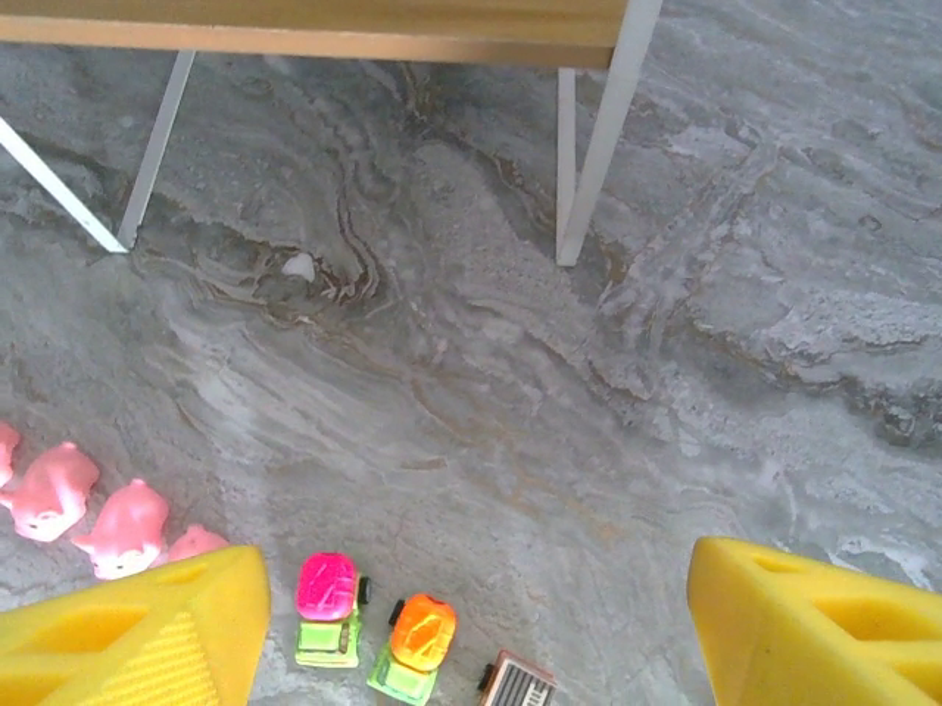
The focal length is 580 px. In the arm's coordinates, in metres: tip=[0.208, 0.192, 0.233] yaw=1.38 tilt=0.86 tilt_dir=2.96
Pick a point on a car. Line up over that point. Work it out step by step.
Car: pixel (331, 596)
Where the gripper would land: (484, 596)
Offset right in the picture ≈ -0.068 m
Offset up in the picture ≈ 0.001 m
Picture right, in the arm's axes = (cos(yaw), sin(yaw)) = (cos(1.38), sin(1.38)) = (0.190, 0.982)
Picture up, in the arm's axes = (-sin(yaw), cos(yaw)) = (-0.982, 0.190)
Move = offset right · picture right + offset up · picture up = -0.068 · (0.190, 0.982) + 0.001 · (-0.982, 0.190) = (-0.014, -0.067) m
Goal = tip + move = (0.208, 0.192) + (-0.014, -0.067) = (0.194, 0.125) m
Distance to move = √((-0.014)² + (-0.067)²) = 0.068 m
Lined up before the move (within 0.02 m)? 0.068 ≥ 0.02, so no
